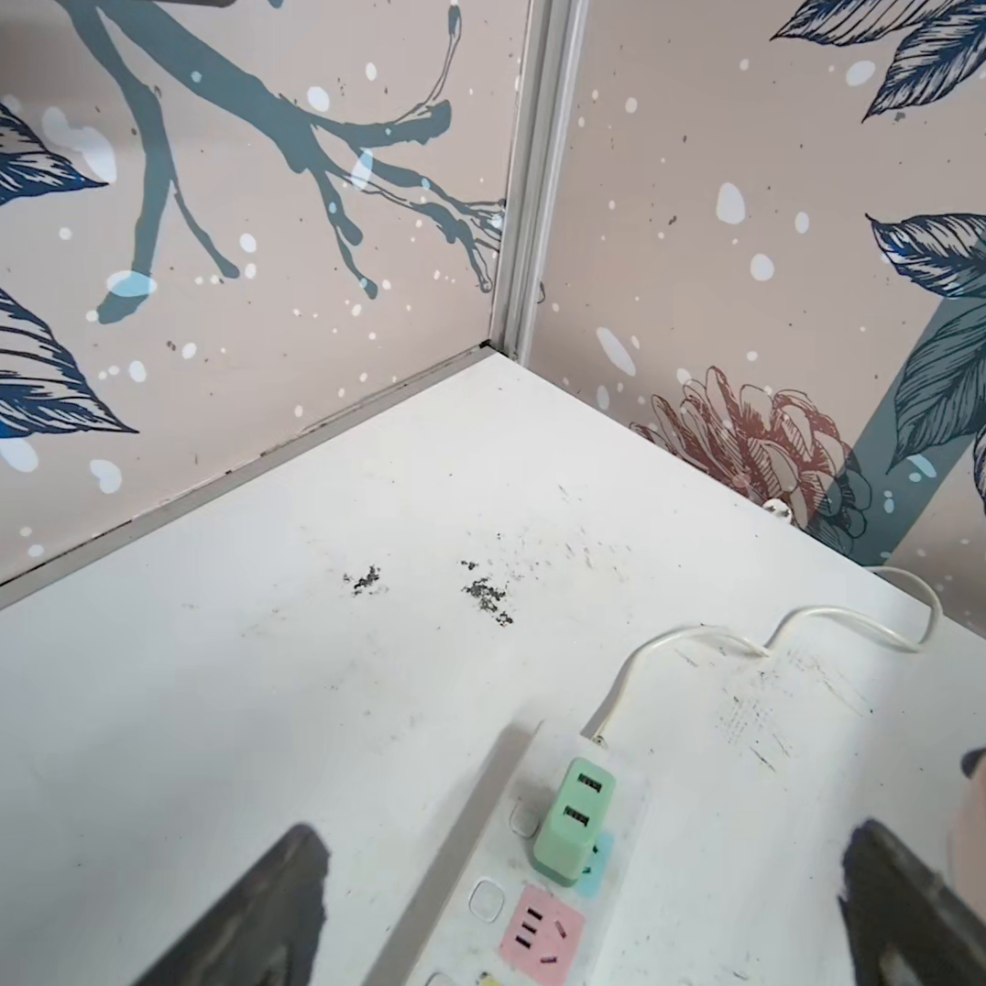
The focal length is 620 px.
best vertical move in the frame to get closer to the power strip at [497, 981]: down
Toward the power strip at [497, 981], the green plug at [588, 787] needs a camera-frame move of 43 mm left, 72 mm down and 28 mm back.
